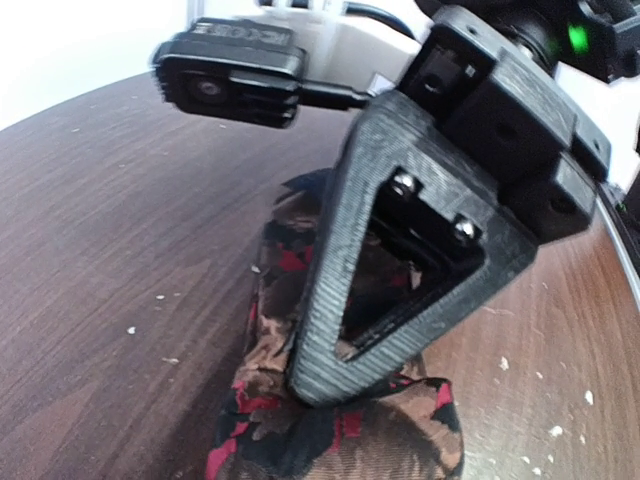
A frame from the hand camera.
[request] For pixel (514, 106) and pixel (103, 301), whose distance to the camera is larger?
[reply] pixel (103, 301)
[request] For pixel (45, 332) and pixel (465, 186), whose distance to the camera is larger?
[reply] pixel (45, 332)
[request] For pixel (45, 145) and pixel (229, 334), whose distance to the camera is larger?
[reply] pixel (45, 145)
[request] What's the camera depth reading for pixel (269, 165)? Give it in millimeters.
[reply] 244 millimetres
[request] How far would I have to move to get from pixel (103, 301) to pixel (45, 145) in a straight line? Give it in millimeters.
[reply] 254 millimetres
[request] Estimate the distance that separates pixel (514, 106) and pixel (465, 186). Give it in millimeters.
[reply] 26 millimetres
